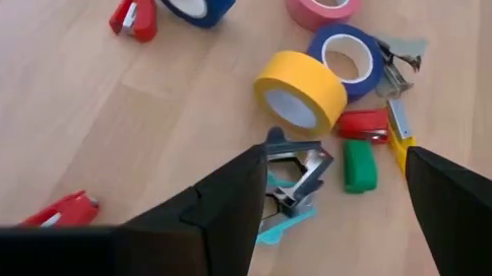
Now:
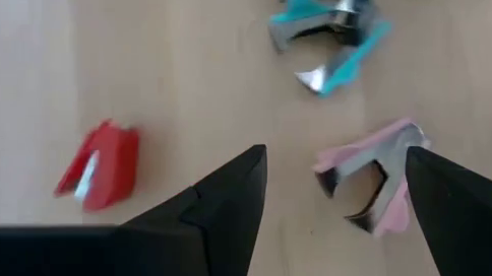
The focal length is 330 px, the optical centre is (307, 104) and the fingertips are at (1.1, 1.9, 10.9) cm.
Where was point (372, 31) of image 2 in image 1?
[304, 211]
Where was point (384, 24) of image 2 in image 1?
[314, 209]
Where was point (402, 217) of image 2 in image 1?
out of view
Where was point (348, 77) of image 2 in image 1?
[272, 238]
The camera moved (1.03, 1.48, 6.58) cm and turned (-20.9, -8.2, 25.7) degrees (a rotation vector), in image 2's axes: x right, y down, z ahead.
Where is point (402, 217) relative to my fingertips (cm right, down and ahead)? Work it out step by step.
Same point in image 1: out of view, so can't triangulate
Estimated depth ≈ 16.3 cm
Right of the camera = (x - centre x) × depth / focal length = (402 - 307) × 16.3 / 330 = 4.7 cm
Down from the camera = (y - centre y) × depth / focal length = (217 - 104) × 16.3 / 330 = 5.6 cm
Offset = (right, down, depth) - fingertips = (4.7, 5.6, 16.3) - (1.1, 1.9, 10.9) = (3.6, 3.7, 5.4) cm
Between the fingers? no
